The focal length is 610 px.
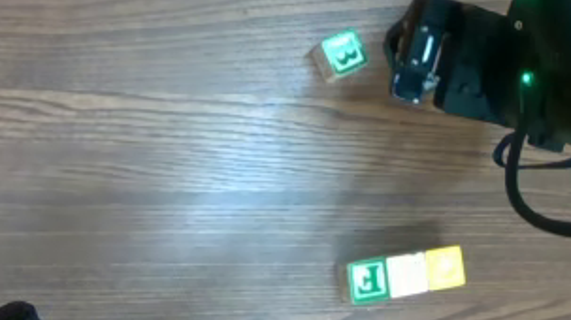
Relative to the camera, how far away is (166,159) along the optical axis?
1.497ft

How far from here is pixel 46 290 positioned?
435mm

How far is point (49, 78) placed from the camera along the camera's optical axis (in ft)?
1.464

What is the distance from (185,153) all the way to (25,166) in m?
0.106

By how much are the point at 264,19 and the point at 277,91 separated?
5.7 centimetres

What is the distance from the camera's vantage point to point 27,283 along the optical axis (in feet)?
1.424

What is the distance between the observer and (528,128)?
0.330 metres

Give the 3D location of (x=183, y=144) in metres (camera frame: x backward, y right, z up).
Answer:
(-0.459, -0.072, 0.012)

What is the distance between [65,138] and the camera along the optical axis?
445mm

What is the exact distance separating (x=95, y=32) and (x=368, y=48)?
0.680 ft

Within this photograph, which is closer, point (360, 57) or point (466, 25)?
point (466, 25)

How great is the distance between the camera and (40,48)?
447 millimetres

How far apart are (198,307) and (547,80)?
28.7cm

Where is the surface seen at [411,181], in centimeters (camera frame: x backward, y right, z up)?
(-48.9, 10.3, -1.7)

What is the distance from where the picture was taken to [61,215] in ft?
1.446

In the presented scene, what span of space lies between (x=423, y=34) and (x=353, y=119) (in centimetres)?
13.5

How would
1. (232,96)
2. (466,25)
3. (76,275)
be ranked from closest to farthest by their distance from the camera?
(466,25)
(76,275)
(232,96)

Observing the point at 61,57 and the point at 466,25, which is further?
the point at 61,57

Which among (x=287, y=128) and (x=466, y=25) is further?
(x=287, y=128)

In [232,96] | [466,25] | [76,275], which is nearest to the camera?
[466,25]

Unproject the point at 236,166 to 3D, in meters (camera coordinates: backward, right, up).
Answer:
(-0.465, -0.035, -0.004)

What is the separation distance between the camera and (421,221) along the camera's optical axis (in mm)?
488

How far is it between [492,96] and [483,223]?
0.175 meters
